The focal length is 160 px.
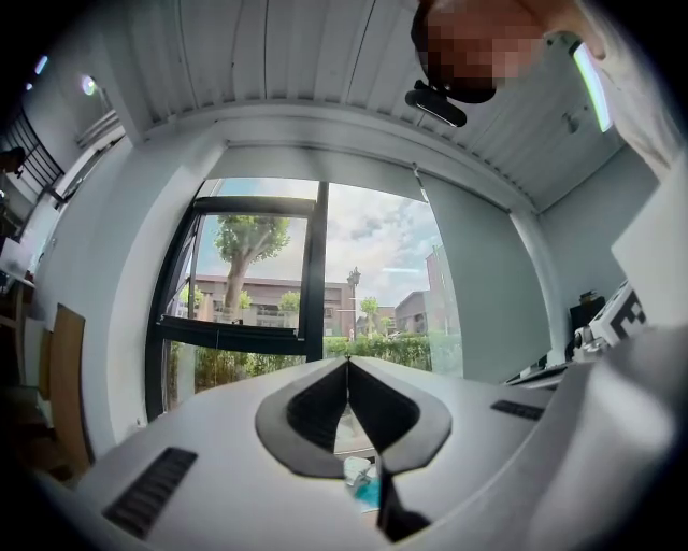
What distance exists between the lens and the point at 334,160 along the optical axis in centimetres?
113.0

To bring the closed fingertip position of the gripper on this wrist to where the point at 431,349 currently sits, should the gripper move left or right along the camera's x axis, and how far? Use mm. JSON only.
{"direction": "right", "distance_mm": 525}

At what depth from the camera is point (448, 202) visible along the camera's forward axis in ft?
4.138

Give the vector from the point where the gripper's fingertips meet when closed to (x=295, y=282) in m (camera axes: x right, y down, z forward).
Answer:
(-0.285, -0.025, 0.784)

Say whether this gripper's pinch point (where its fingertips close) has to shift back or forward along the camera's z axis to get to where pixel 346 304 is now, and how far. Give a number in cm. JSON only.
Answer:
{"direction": "forward", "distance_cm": 76.4}

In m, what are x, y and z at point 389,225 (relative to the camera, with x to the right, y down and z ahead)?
(0.313, -0.359, 1.067)

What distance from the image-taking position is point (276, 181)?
1.055 meters

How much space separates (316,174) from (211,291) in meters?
1.026

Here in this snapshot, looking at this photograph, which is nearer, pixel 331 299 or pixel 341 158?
pixel 331 299

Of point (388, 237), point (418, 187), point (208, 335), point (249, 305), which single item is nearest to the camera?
point (208, 335)

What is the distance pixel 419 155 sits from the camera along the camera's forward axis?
1.242 meters

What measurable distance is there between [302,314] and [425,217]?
3.671 feet

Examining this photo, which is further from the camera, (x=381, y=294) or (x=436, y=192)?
(x=436, y=192)

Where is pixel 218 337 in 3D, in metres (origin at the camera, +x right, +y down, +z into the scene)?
(-0.599, 0.286, 0.638)

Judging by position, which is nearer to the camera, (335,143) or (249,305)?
(249,305)

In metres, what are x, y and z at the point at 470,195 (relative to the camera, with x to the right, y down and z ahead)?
(1.424, -0.930, 1.450)

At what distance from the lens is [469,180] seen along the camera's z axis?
1396mm

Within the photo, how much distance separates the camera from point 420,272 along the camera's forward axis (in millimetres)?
994

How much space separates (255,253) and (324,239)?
1.411ft

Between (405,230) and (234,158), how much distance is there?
1443mm

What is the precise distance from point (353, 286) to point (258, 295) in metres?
0.532

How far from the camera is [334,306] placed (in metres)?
0.855

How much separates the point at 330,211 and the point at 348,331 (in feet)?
2.503

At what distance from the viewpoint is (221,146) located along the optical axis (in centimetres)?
95.5

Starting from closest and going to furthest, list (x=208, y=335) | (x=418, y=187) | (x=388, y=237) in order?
(x=208, y=335), (x=388, y=237), (x=418, y=187)

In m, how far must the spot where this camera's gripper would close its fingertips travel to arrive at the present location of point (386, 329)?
0.839

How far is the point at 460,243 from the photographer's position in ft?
3.610
